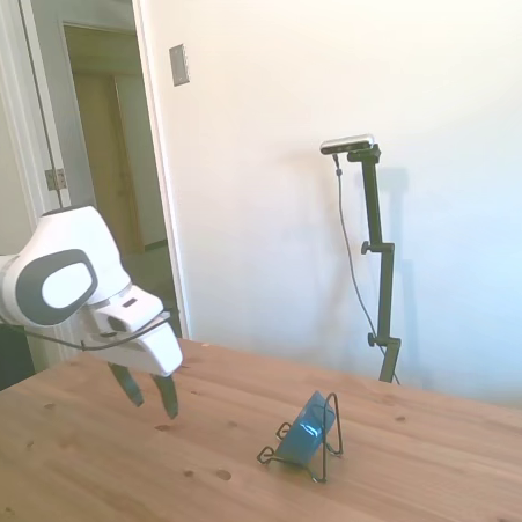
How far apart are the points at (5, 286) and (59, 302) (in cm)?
6.7
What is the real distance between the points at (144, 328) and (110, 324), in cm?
4.7
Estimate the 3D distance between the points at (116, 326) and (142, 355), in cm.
6.0
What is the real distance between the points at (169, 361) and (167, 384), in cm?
7.1
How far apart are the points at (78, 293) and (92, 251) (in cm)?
6.5
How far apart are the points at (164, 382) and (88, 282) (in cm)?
19.7
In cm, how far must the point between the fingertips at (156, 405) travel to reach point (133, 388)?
5.0
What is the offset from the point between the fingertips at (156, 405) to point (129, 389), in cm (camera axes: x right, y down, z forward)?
-4.7, -2.4, 1.0
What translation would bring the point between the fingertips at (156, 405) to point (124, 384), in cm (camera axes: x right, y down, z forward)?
-5.5, -3.1, 1.3
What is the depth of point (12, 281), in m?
0.536
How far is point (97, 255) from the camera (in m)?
0.606
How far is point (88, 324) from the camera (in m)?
0.646
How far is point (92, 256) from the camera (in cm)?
60.1
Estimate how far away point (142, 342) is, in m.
0.607
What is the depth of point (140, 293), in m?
0.651
